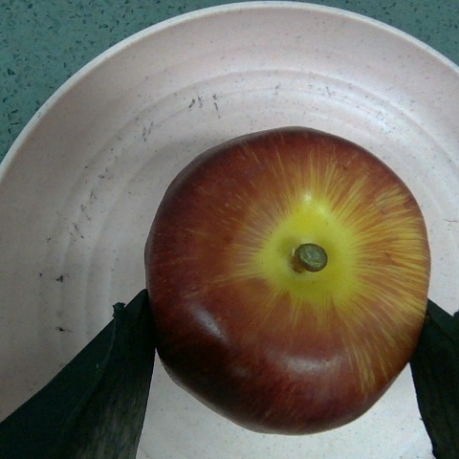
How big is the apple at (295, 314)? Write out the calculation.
Real size ≈ 6.9 cm
Opposite edges: (267, 131), (313, 432)
Size in pixels = √((313 - 267)² + (432 - 131)²) = 304 px
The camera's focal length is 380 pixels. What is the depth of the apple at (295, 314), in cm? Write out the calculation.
Depth = focal length · real size / size in pixels = 380 · 6.9 / 304 = 8.6 cm
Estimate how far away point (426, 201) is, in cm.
16.7
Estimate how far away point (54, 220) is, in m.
0.130
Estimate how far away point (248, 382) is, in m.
0.078
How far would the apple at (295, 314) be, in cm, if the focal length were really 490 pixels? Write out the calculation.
Depth = focal length · real size / size in pixels = 490 · 6.9 / 304 = 11.1 cm
